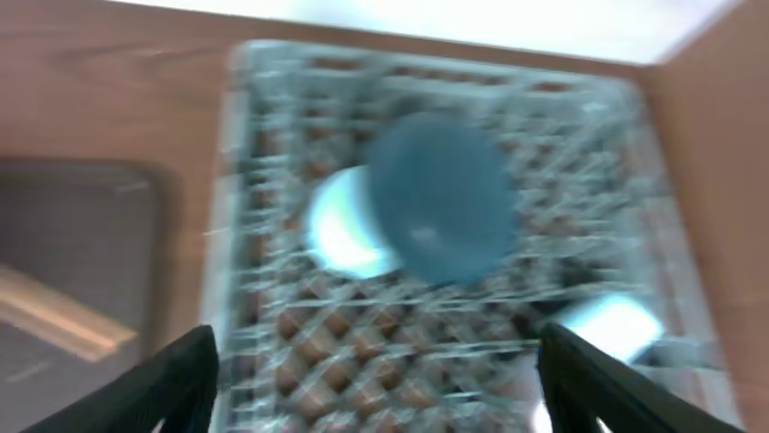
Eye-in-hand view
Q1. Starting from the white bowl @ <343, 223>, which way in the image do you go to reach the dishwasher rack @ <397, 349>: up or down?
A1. down

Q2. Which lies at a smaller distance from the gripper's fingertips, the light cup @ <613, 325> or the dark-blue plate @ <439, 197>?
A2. the dark-blue plate

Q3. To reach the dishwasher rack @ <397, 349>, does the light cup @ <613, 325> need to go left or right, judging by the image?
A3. left

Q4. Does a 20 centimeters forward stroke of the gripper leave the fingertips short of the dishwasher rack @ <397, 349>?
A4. yep

